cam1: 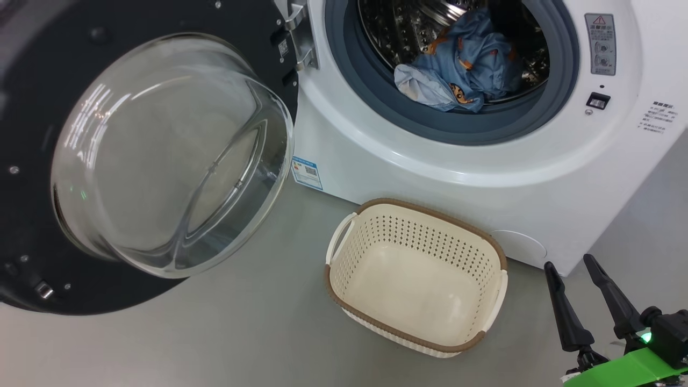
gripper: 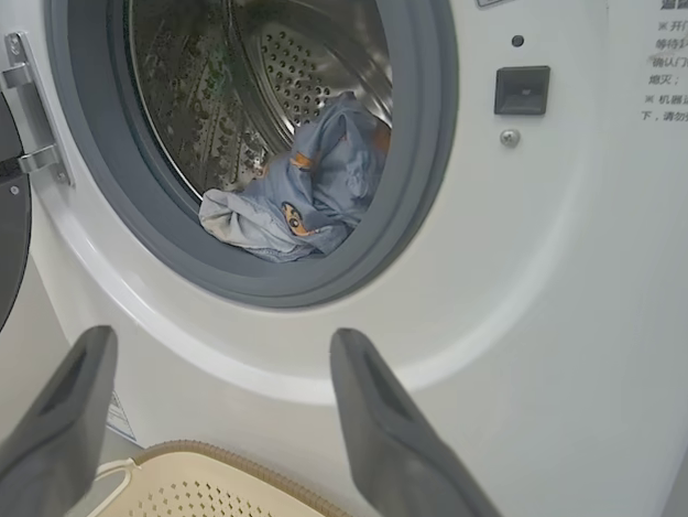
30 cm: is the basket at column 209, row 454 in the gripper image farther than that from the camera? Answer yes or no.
Yes

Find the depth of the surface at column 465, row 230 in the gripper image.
The depth is 32.6 cm.

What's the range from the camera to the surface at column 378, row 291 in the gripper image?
Its depth is about 37.5 cm.

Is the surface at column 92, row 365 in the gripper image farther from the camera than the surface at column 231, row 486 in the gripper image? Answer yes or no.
No

